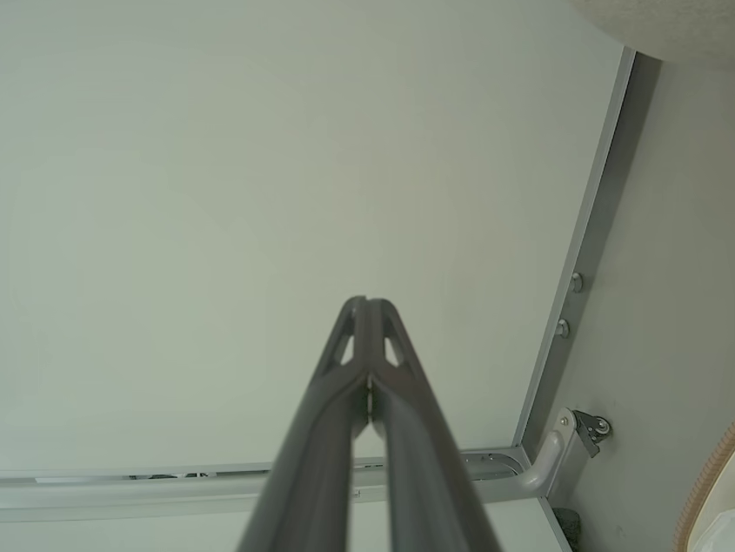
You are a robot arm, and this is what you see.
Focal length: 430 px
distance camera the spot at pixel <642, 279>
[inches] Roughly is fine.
26in or so.
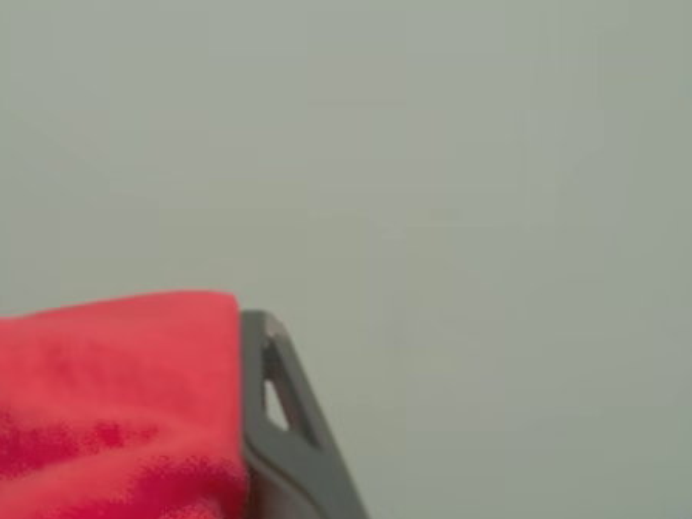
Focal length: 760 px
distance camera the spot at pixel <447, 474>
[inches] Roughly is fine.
24in or so.
